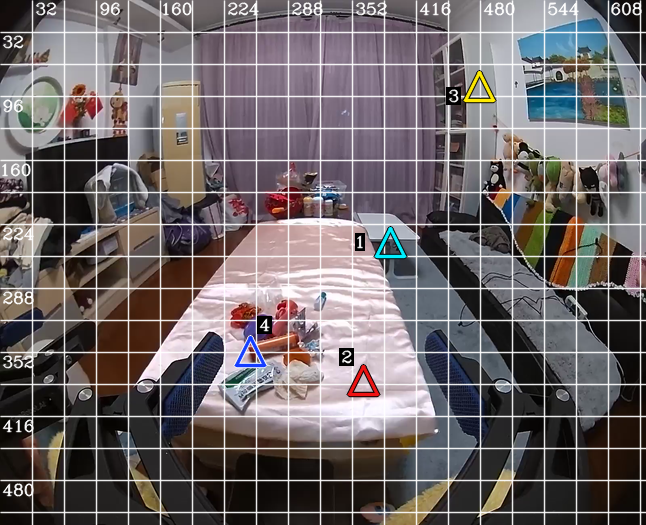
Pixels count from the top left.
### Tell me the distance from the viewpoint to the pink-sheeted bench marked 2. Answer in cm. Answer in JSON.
{"value_cm": 38.7}

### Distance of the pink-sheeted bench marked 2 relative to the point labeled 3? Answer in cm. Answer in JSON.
{"value_cm": 227.1}

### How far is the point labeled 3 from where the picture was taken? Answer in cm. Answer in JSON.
{"value_cm": 132.6}

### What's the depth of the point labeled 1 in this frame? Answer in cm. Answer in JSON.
{"value_cm": 138.5}

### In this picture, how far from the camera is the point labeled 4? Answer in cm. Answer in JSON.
{"value_cm": 42.4}

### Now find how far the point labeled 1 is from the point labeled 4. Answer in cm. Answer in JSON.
{"value_cm": 113.3}

